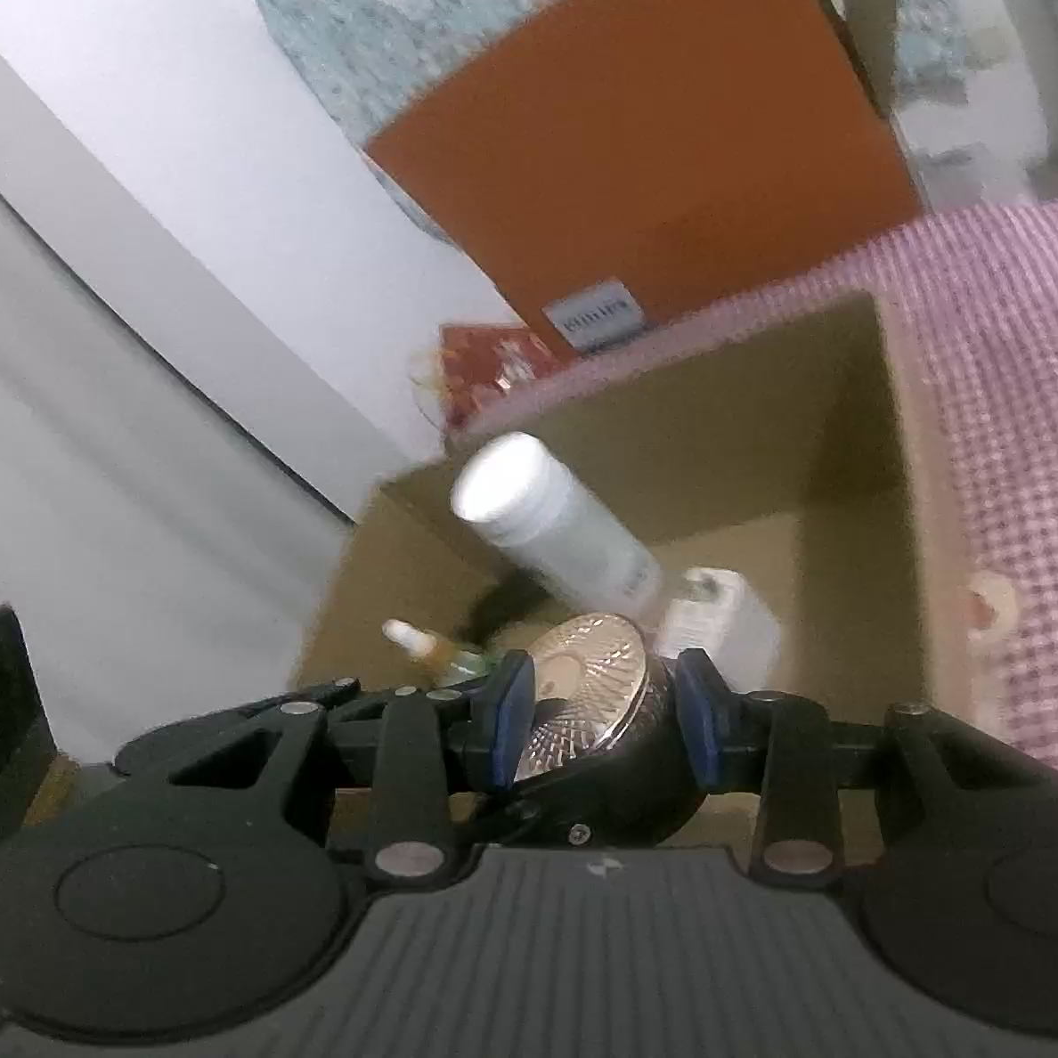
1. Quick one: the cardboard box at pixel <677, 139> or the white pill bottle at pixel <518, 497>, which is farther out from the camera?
The cardboard box is further away.
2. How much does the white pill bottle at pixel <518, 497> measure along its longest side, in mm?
Around 113 mm, longest side.
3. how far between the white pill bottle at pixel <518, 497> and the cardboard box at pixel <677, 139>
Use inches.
~13 in
